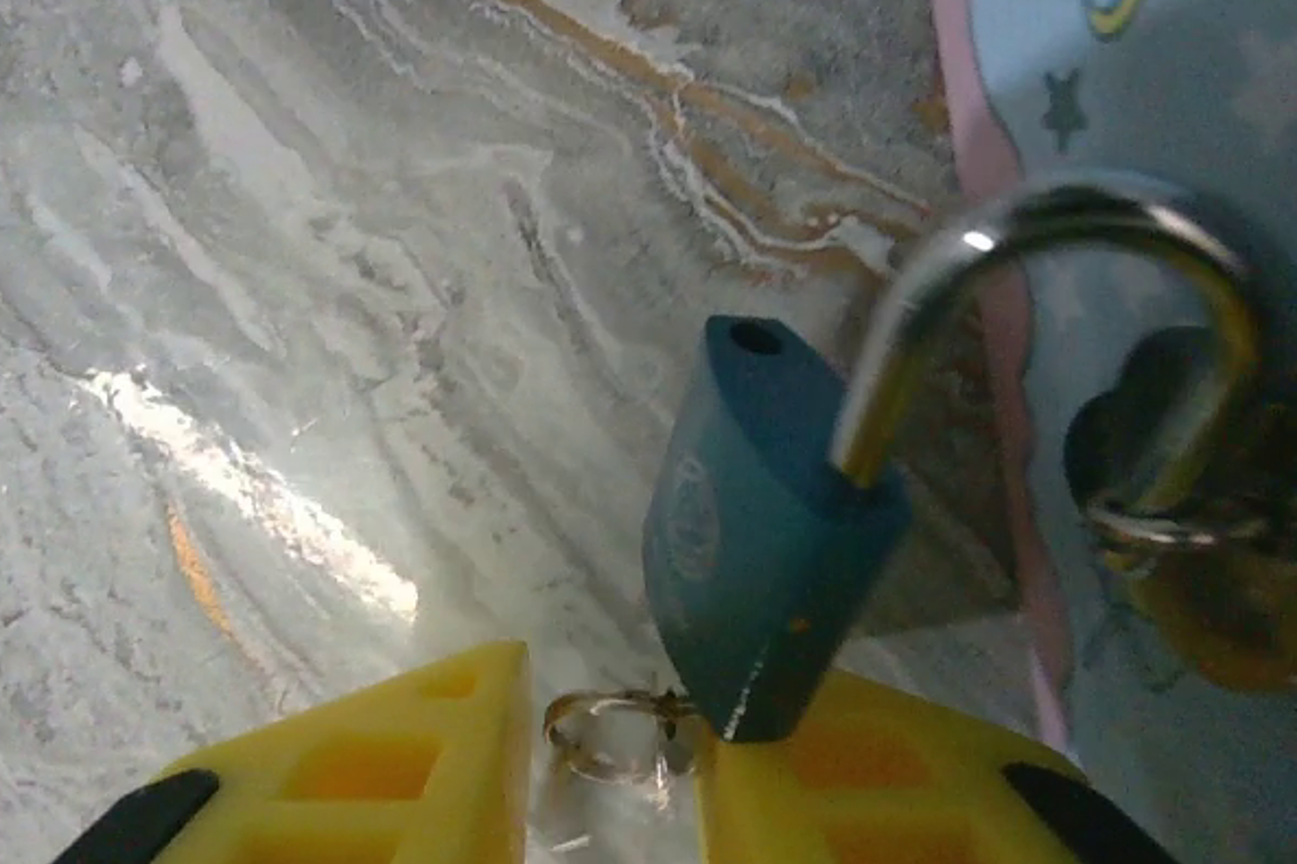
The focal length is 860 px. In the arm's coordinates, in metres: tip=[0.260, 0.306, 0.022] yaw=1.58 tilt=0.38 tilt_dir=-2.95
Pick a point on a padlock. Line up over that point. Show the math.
Padlock: pixel (775, 532)
Going straight down, the gripper lands at: (613, 655)
Error right in the image ≈ 0.014 m
Error up in the image ≈ 0.026 m
Image right, in the arm's axes = (cos(yaw), sin(yaw)) = (cos(1.58), sin(1.58)) = (-0.009, 1.000)
Image up, in the arm's axes = (-sin(yaw), cos(yaw)) = (-1.000, -0.009)
Move = error right · image right + error up · image up = 0.014 · (-0.009, 1.000) + 0.026 · (-1.000, -0.009) = (-0.026, 0.014) m
Target = tip + move = (0.260, 0.306) + (-0.026, 0.014) = (0.234, 0.320) m
Distance to move = √((-0.026)² + 0.014²) = 0.030 m
Lined up before the move (within 0.02 m)? 0.030 ≥ 0.02, so no
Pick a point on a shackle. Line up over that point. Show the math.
Shackle: pixel (1118, 213)
Going straight down, the gripper lands at: (613, 655)
Error right in the image ≈ 0.035 m
Error up in the image ≈ 0.047 m
Image right, in the arm's axes = (cos(yaw), sin(yaw)) = (cos(1.58), sin(1.58)) = (-0.009, 1.000)
Image up, in the arm's axes = (-sin(yaw), cos(yaw)) = (-1.000, -0.009)
Move = error right · image right + error up · image up = 0.035 · (-0.009, 1.000) + 0.047 · (-1.000, -0.009) = (-0.047, 0.035) m
Target = tip + move = (0.260, 0.306) + (-0.047, 0.035) = (0.213, 0.341) m
Distance to move = √((-0.047)² + 0.035²) = 0.059 m
Lined up before the move (within 0.02 m)? 0.059 ≥ 0.02, so no
